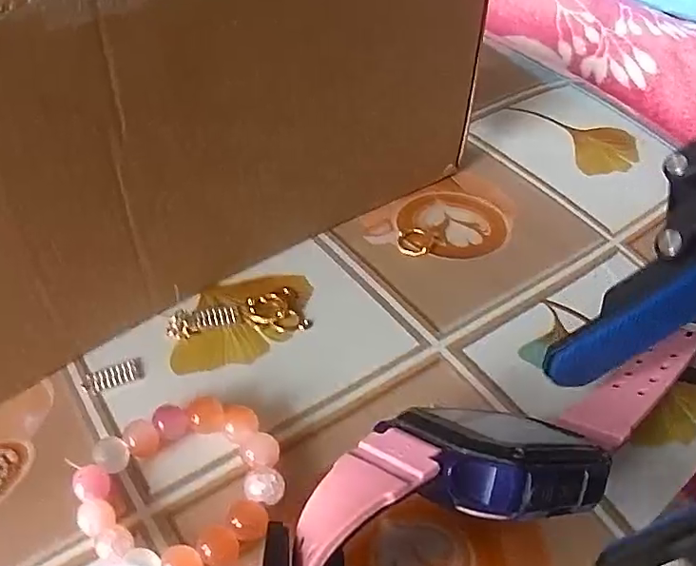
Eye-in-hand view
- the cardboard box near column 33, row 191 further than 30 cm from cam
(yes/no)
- No.
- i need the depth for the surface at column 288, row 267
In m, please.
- Approximately 0.205 m.
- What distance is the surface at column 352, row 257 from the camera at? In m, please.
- Approximately 0.211 m.
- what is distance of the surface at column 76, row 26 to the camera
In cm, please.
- Approximately 11.6 cm.
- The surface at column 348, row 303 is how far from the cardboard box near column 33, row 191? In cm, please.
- Approximately 10.5 cm.
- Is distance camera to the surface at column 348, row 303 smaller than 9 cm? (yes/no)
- No.
